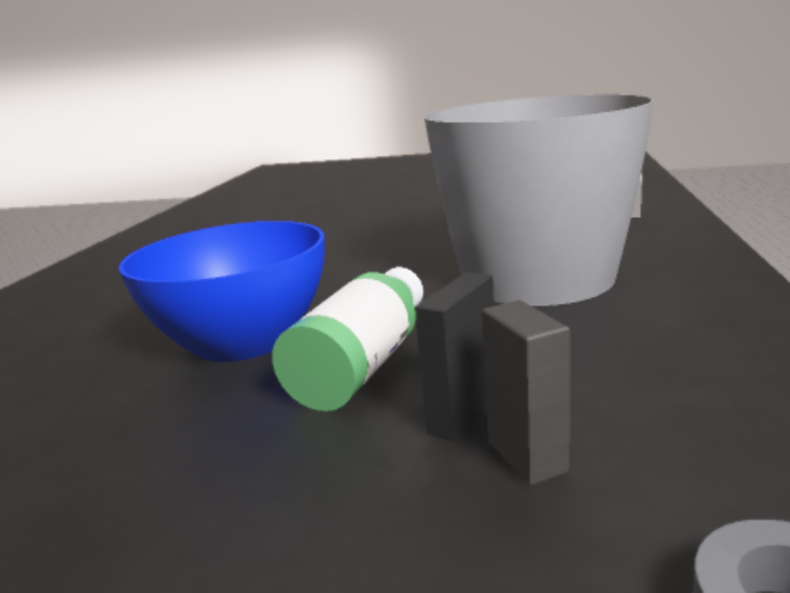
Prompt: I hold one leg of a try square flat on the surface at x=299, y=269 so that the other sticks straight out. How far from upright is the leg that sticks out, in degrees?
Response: 82°.

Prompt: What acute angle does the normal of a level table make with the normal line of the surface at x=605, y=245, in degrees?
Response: 79°.

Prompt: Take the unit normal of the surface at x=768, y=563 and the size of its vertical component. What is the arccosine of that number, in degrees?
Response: 90°.

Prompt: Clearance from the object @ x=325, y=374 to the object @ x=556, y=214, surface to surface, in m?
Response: 0.050 meters.

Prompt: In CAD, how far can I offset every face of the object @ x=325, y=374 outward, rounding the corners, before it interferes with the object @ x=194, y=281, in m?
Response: 0.019 meters.

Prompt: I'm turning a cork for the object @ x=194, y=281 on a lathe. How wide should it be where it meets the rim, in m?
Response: 0.121 meters.

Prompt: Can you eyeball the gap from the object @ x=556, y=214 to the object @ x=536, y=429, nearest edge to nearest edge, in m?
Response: 0.140 meters.

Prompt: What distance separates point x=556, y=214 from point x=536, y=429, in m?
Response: 0.186 meters.

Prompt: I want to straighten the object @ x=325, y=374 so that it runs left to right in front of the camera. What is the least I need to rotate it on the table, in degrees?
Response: 66°.

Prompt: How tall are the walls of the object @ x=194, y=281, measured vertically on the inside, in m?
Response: 0.058 meters.

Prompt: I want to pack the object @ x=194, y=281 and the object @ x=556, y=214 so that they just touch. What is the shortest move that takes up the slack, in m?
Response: 0.090 meters.

